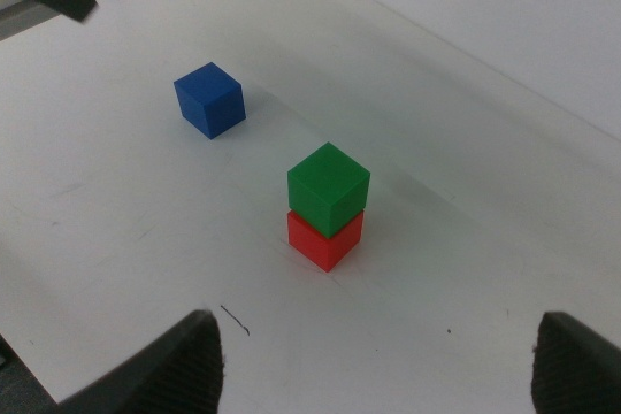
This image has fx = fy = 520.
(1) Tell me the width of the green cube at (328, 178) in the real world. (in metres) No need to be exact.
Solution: 0.07 m
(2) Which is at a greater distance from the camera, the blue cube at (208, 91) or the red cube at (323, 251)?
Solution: The blue cube
